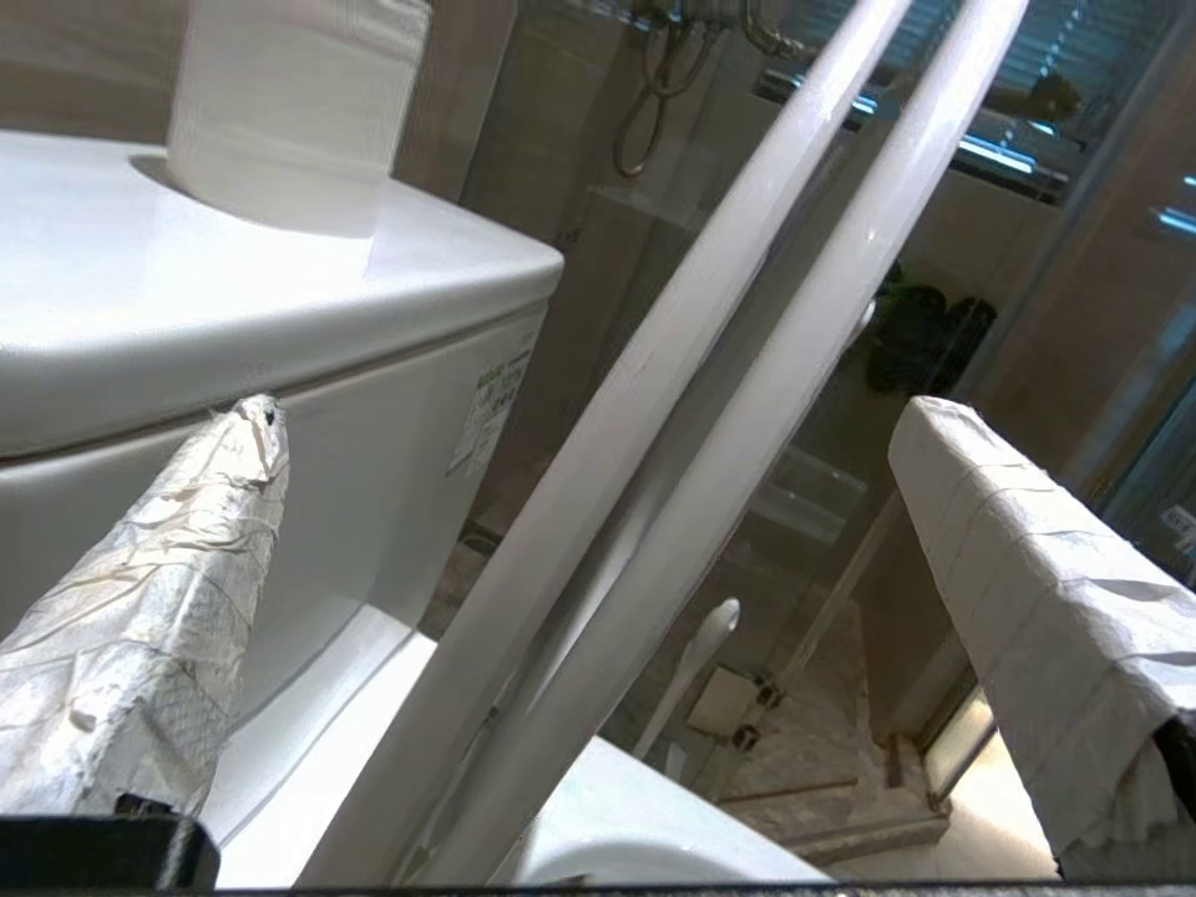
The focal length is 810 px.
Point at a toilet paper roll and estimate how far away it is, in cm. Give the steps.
Pixel: (295, 79)
Opposite edges: (177, 82), (402, 123)
Size in pixels = √((402 - 177)² + (123 - 82)²) = 229 px
Real size ≈ 8.7 cm
Depth = focal length × real size / size in pixels = 810 × 8.7 / 229 = 30.8 cm
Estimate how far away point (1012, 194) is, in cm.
134.6
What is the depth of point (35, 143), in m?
0.31
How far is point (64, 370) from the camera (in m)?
0.17
